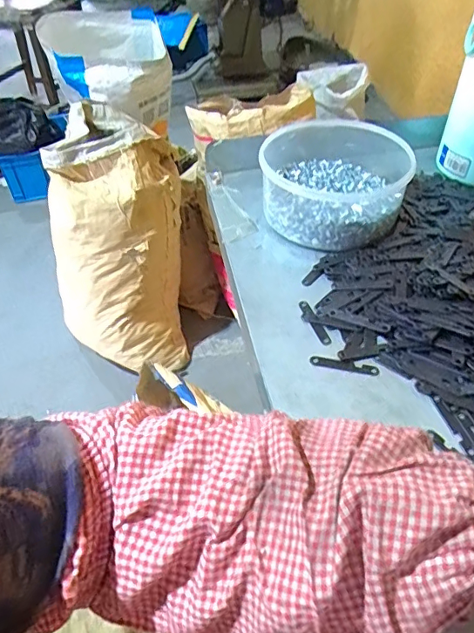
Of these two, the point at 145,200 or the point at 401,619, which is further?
the point at 145,200

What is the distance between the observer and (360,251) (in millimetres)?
476

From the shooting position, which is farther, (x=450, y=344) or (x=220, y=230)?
(x=220, y=230)

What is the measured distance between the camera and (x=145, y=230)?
3.982ft

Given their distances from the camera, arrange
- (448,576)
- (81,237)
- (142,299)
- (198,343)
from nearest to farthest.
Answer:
(448,576), (81,237), (142,299), (198,343)

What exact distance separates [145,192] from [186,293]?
50.3 cm

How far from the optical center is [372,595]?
0.723 feet

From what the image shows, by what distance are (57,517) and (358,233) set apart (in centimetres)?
35.8

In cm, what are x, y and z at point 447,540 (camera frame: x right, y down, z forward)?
(9.5, 10.1, 22.5)

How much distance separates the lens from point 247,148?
0.611 m

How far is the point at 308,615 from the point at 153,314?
1134 millimetres

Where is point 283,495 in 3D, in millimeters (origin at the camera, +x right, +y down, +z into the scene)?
(23, 90, 249)

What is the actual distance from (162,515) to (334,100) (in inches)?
83.89

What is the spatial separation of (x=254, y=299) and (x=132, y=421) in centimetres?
19.1

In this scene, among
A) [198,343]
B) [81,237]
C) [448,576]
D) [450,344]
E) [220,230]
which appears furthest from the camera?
[198,343]

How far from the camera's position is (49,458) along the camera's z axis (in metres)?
0.246

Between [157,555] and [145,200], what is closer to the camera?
[157,555]

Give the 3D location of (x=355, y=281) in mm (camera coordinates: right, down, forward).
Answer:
(106, -32, 446)

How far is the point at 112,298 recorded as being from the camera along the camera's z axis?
1.269 metres

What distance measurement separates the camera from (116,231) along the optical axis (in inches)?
46.35

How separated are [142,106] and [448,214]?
119.6 centimetres

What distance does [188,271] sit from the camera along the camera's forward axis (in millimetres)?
1610

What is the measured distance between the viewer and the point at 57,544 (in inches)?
9.33
